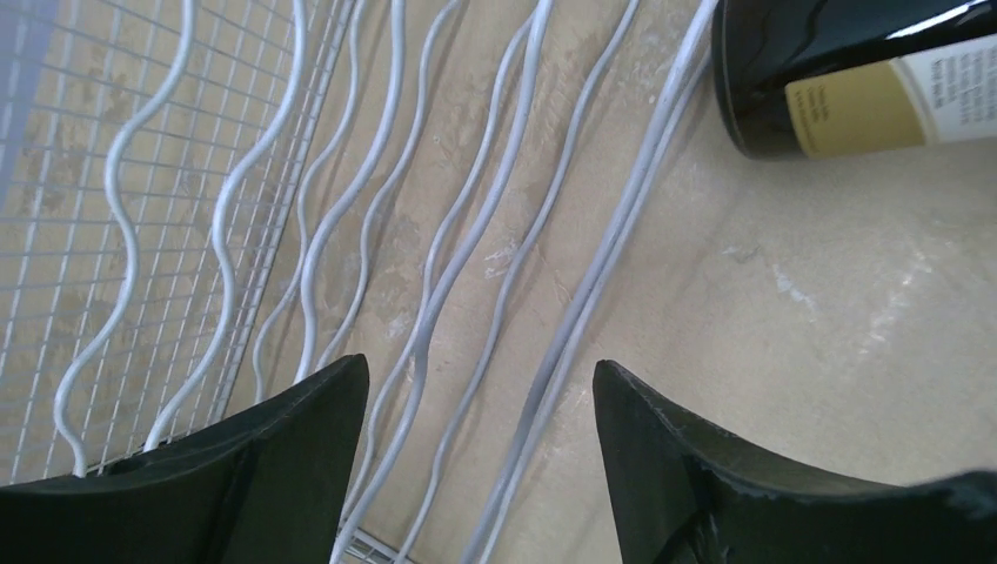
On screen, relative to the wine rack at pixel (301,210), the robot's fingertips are lower.
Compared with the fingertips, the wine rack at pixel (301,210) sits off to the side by 100 mm to the left.
